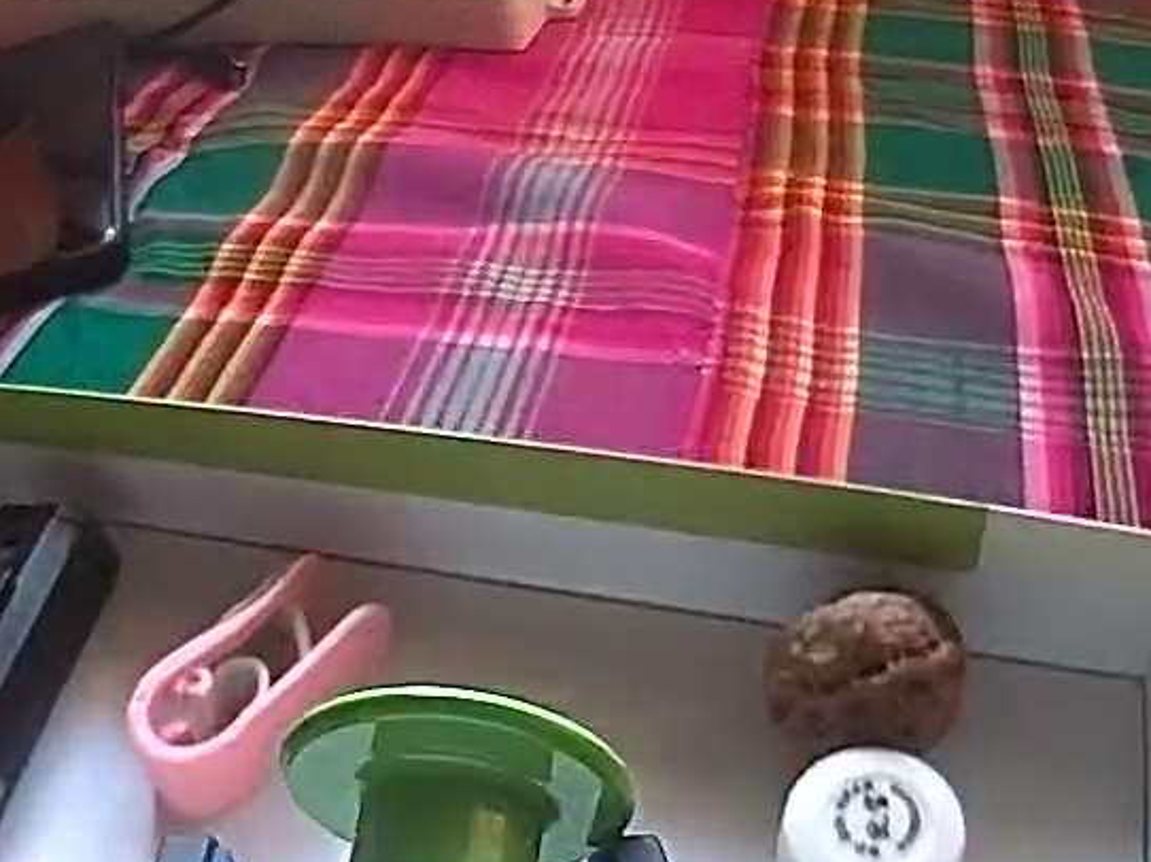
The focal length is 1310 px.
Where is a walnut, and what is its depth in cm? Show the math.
Pixel: (871, 667)
Edge pixels: (864, 591), (867, 746)
Apparent span = √((867 − 864)² + (746 − 591)²) = 155 px
Physical span ≈ 2.3 cm
Distance from the camera = focal length × physical span ÷ apparent span = 1310 × 2.3 ÷ 155 = 19.4 cm
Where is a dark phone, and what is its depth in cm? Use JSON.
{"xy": [9, 160], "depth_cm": 36.7}
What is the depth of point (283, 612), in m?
0.222
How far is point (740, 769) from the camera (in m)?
0.202
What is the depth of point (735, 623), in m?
0.221
